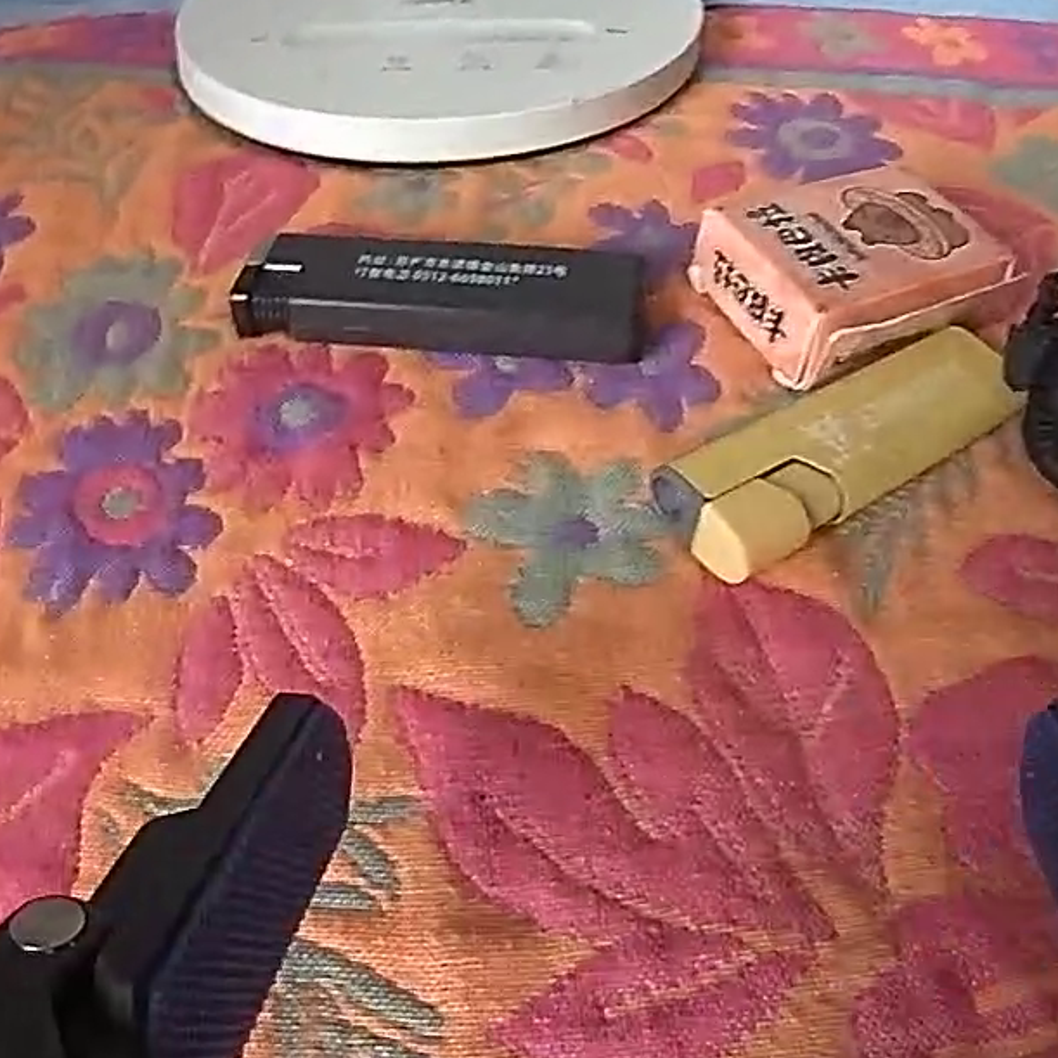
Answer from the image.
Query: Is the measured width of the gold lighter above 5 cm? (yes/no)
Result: No.
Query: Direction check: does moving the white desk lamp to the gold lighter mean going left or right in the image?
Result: Right.
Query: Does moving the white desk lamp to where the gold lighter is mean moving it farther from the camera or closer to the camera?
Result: Closer.
